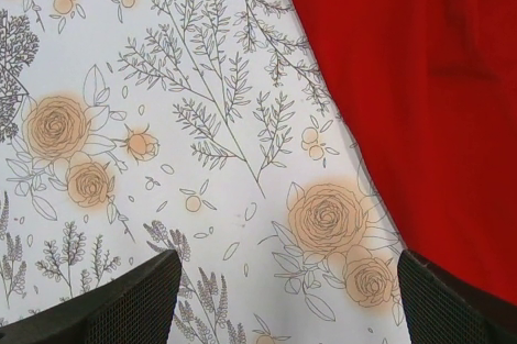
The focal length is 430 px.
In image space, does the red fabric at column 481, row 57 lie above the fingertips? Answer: yes
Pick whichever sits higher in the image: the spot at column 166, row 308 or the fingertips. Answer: the fingertips
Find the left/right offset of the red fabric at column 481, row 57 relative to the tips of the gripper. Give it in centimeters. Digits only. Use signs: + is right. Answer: 10
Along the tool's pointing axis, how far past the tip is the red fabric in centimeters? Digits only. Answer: 13
